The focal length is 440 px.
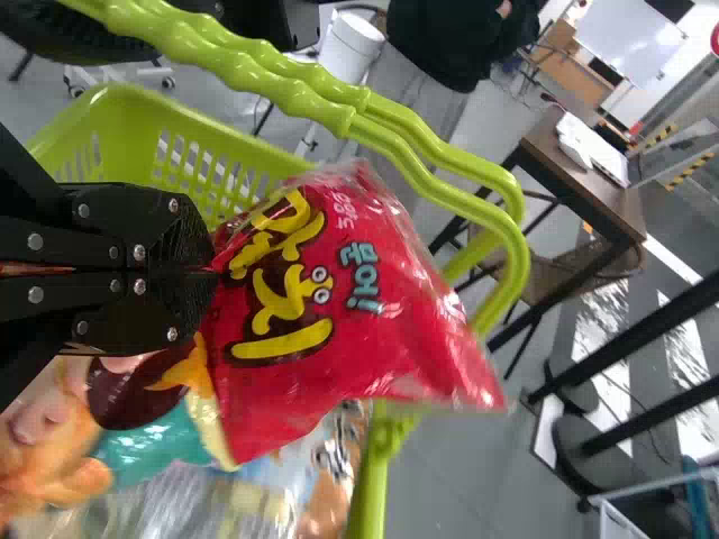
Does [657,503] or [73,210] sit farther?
[657,503]

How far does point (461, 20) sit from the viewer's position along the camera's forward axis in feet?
3.583

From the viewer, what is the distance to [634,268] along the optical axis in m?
1.515

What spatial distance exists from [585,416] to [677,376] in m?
1.230

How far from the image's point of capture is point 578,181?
989mm

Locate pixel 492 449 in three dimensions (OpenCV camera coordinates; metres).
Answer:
(0.484, 0.693, 1.665)

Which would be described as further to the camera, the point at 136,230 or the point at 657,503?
the point at 657,503

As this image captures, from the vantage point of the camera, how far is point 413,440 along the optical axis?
152.2cm

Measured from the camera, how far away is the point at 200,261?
164 mm

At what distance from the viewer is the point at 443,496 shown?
1.433 metres

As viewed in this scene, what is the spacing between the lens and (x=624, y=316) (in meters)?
2.988

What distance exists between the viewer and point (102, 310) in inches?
4.63

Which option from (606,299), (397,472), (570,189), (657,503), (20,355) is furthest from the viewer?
(606,299)

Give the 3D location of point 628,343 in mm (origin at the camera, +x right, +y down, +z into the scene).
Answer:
(1043, 302, 1736)

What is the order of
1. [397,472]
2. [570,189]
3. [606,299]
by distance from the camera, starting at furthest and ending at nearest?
1. [606,299]
2. [397,472]
3. [570,189]

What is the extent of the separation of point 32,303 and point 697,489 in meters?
2.459

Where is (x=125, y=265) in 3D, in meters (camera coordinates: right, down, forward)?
(-0.067, 0.000, 0.123)

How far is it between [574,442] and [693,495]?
54.6cm

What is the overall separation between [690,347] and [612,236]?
2909 mm

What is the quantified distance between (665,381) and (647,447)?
2.426 feet

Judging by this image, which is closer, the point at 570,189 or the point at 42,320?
the point at 42,320

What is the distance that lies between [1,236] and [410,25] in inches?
49.95

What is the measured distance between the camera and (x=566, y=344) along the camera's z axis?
2.397 meters
